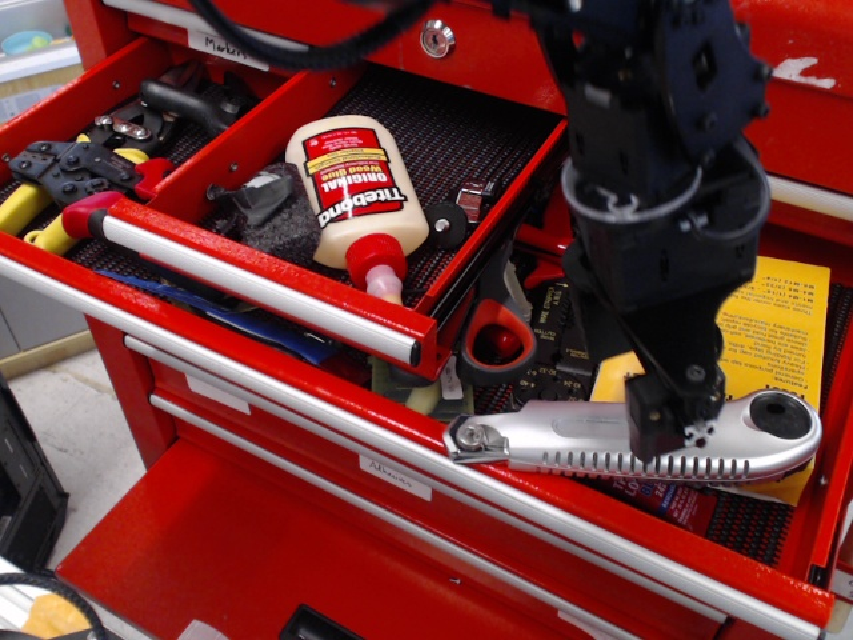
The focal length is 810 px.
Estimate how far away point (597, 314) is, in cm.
31.9
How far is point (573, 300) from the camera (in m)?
0.32
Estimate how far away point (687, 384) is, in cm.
23.6
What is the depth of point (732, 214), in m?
0.24
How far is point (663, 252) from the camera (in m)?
0.24
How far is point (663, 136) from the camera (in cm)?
21.0
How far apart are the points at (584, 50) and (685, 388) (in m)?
0.10
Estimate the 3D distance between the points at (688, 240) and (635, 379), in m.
0.05
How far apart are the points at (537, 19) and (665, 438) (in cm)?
15.3
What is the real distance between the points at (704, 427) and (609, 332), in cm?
8.5
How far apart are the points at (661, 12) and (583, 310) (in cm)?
15.3
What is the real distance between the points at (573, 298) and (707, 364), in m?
0.08
